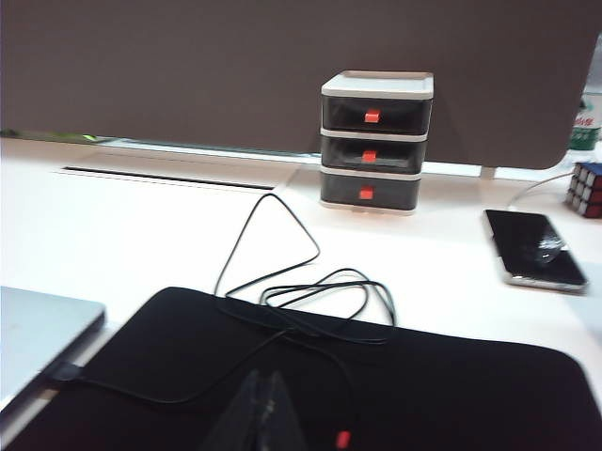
What's the difference between how far the surface at (69, 182) is and how far the surface at (375, 271) is from the camera? [cm] Digits only.
Answer:
21.6
The surface at (337, 117) to the surface at (33, 337), how far? [cm] Digits only.
Answer:
39.1
Give me the range from the camera to the surface at (337, 117). [cm] Digits only.
Answer:
53.6
Estimate the camera's range to the surface at (534, 73). [cm] Digits only.
Answer:
59.5
Depth of the surface at (33, 337) from the viewer? [cm] Digits only.
Answer:
31.9
